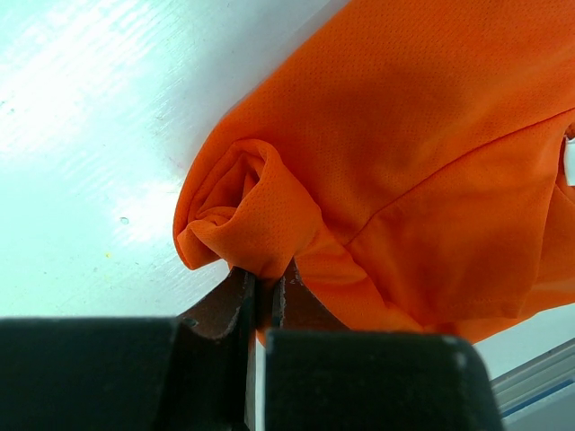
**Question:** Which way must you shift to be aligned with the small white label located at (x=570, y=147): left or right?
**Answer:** Confirmed: right.

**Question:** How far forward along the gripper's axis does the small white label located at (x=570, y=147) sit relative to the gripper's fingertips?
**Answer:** Estimated 5.7 cm.

